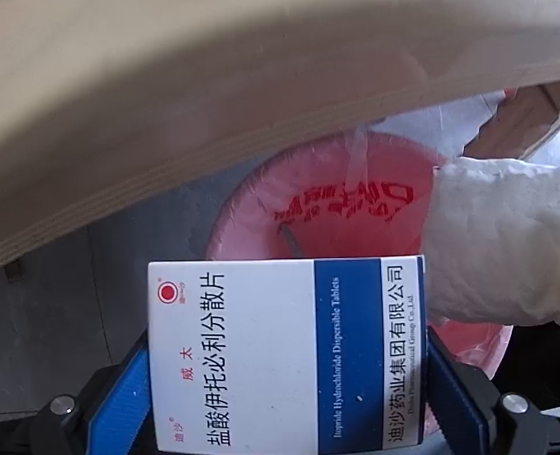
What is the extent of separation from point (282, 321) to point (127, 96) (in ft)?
0.274

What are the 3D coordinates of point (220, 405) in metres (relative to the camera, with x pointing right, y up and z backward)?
(-0.018, -0.052, -0.094)

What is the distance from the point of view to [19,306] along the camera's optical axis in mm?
566

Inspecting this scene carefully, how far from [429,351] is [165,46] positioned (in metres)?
0.121

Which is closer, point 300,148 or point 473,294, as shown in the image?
point 473,294

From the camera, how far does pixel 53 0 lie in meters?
0.107

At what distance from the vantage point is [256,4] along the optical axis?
0.092m

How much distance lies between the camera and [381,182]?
343mm

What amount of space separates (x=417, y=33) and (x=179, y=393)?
14.5 centimetres

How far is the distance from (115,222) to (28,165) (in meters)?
0.528

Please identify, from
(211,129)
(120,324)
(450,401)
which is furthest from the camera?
(120,324)

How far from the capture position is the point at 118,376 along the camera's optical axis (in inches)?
3.27

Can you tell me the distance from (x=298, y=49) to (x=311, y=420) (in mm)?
114

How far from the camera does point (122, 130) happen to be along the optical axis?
10.9 cm

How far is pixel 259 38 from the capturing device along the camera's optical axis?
0.320 ft

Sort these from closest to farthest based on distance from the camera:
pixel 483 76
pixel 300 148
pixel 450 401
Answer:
1. pixel 450 401
2. pixel 483 76
3. pixel 300 148

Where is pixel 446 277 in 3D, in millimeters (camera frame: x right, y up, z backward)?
(66, -19, -129)

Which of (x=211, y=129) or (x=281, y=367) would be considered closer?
(x=281, y=367)

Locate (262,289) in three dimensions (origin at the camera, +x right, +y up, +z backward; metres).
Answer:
(-0.005, -0.018, -0.100)

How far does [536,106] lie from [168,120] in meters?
0.387

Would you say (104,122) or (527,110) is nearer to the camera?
(104,122)

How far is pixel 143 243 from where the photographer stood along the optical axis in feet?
1.883

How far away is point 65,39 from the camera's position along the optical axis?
97 mm
